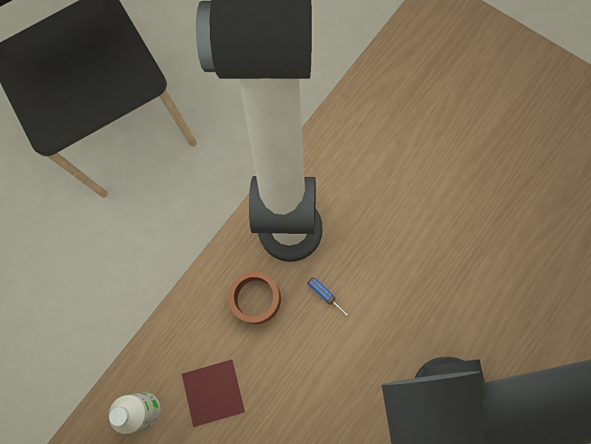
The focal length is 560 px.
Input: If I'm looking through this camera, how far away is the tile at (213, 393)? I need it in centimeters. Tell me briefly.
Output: Looks like 108.8 centimeters.
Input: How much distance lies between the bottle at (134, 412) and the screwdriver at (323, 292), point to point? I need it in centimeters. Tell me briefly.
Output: Roughly 40.6 centimeters in a straight line.
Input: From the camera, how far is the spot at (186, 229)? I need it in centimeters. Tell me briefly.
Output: It's about 204.8 centimeters away.
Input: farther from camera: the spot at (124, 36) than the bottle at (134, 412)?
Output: Yes.
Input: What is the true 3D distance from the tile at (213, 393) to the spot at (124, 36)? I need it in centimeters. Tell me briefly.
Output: Around 116.2 centimeters.
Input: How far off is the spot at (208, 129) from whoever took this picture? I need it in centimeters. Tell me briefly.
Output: It's roughly 214.0 centimeters from the lens.
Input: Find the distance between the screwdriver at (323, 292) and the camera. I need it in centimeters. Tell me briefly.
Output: 110.7 centimeters from the camera.
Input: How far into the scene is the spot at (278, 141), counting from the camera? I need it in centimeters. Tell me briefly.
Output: Its depth is about 76.7 centimeters.
